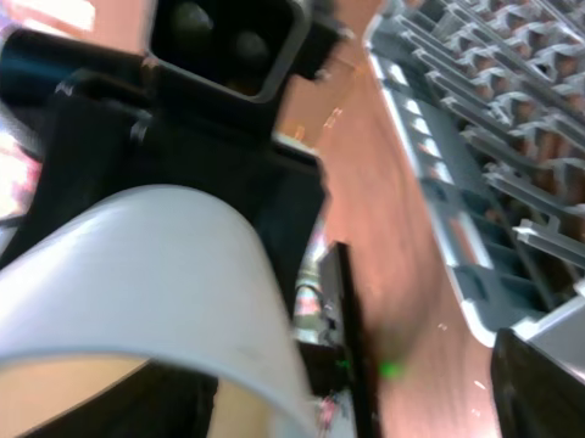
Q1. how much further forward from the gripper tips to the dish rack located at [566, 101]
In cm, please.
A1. 27 cm

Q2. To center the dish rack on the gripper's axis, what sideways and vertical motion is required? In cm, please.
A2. Right by 18 cm, up by 2 cm

